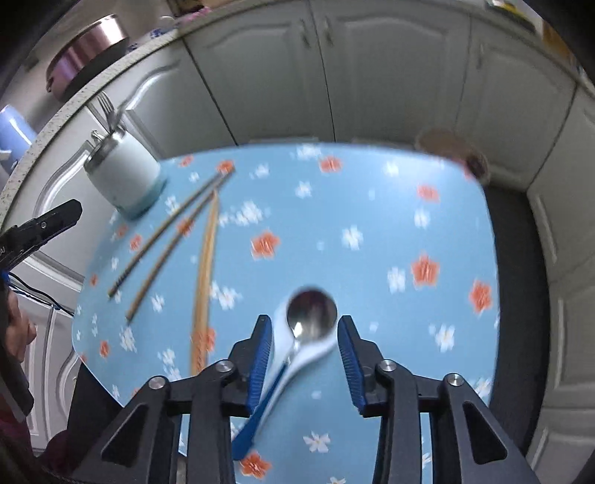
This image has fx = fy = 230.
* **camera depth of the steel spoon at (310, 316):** 6.4 in
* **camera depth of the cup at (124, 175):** 9.2 in
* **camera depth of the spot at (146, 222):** 11.2 in
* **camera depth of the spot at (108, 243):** 11.7 in
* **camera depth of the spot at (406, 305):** 6.9 in
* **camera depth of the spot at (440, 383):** 2.6 in
